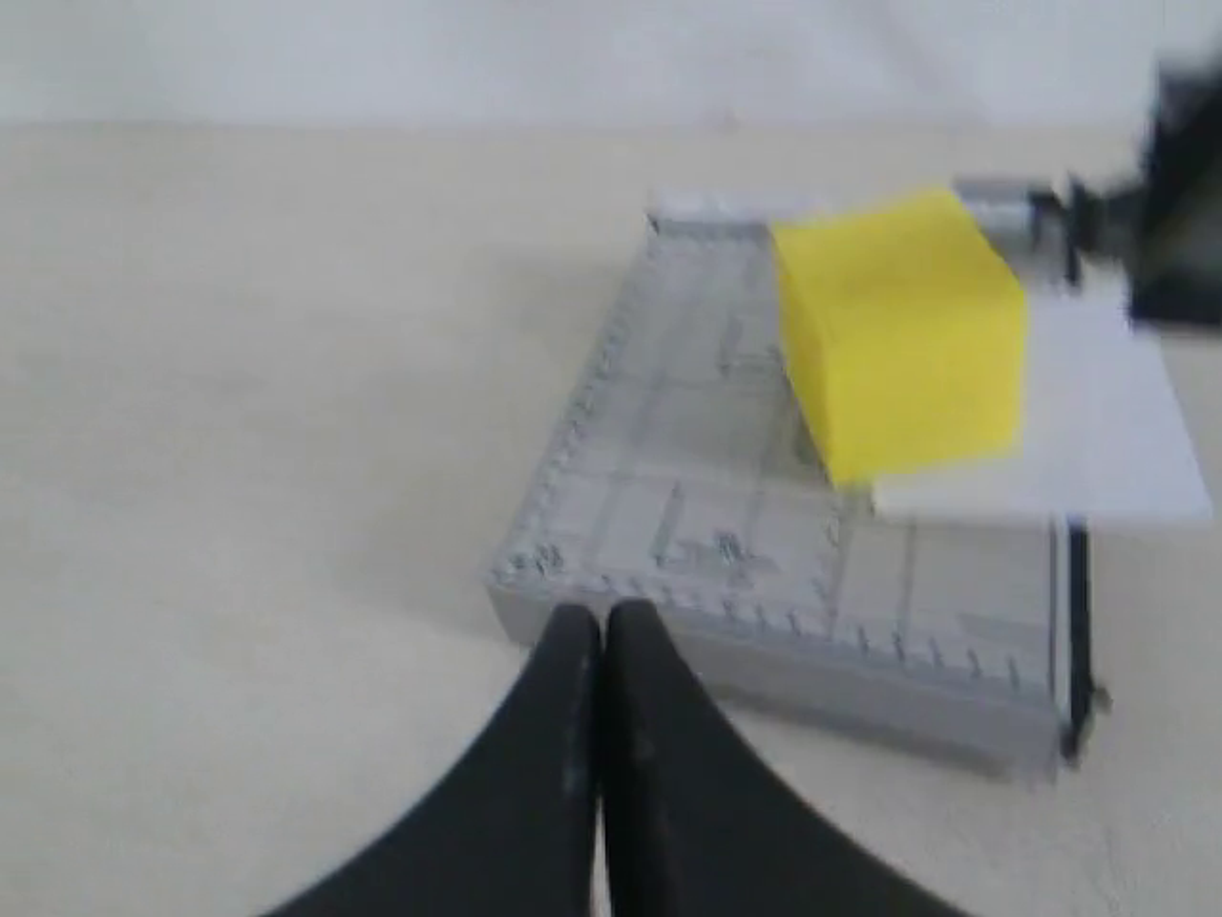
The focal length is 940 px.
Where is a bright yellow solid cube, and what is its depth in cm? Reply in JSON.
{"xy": [902, 304], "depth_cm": 28.1}
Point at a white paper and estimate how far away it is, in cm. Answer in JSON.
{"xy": [1104, 457], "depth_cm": 30.6}
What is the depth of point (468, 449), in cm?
42.4
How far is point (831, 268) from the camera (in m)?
0.30
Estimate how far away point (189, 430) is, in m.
0.47
